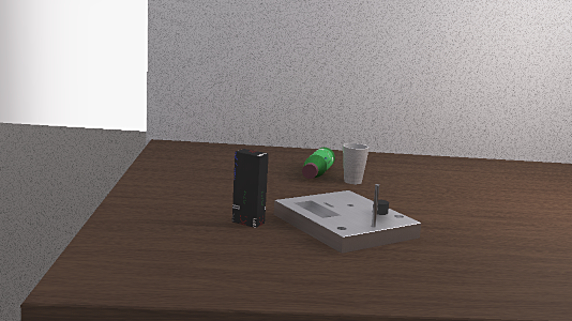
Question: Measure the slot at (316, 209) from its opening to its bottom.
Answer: 1 centimetre.

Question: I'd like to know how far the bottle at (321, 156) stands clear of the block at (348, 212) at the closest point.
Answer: 14 centimetres.

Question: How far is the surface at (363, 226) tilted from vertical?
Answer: 90 degrees.

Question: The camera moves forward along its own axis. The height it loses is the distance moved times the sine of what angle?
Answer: 14 degrees.

